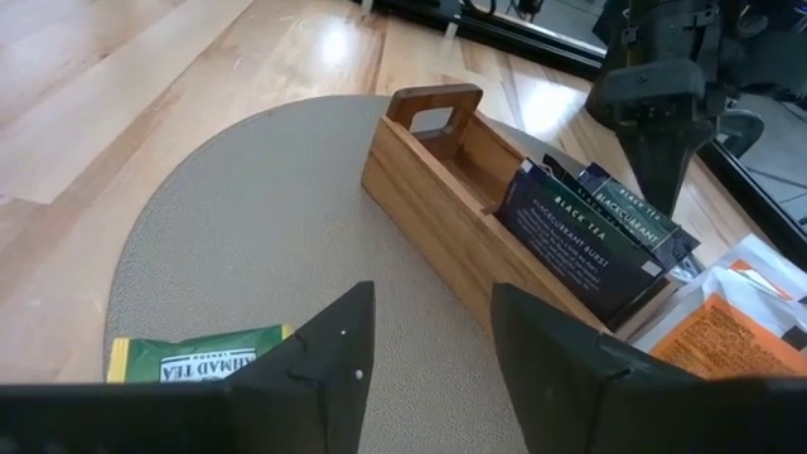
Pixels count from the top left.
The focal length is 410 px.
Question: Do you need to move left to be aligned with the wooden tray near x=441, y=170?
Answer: No.

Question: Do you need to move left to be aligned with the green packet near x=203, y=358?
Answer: Yes.

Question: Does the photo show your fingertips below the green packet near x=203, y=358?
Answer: No.

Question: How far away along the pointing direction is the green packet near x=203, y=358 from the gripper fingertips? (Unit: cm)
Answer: 2.9 cm.

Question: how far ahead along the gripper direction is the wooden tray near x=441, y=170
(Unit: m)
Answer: 0.111 m.

